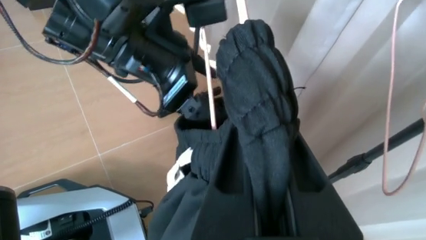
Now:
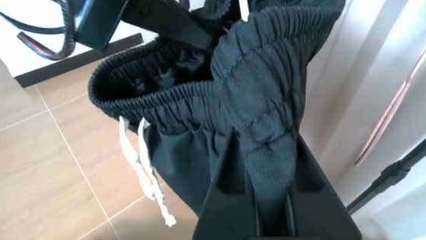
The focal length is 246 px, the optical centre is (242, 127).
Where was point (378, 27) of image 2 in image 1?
[385, 25]
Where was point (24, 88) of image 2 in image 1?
[32, 10]
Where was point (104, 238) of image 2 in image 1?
[93, 170]
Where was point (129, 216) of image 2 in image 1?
[119, 155]
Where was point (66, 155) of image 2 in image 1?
[66, 87]
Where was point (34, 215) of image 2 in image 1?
[30, 137]
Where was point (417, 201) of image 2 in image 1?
[380, 194]
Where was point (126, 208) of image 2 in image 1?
[117, 147]
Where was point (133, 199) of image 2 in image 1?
[125, 141]
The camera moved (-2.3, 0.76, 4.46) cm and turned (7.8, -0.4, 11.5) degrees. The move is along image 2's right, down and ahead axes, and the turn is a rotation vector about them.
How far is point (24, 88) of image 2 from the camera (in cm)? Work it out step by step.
Same point in image 1: (32, 10)
Lens distortion: too large to triangulate
Depth by eye ≈ 150.7 cm
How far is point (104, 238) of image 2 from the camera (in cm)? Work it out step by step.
Same point in image 1: (93, 170)
Lens distortion: small
Corrected for the turn = (93, 170) rotated by (-7.8, 0.4, -11.5) degrees = (104, 235)
Shift in y = 235 - 238 = -3 px, too small to triangulate
Depth by eye ≈ 107.3 cm
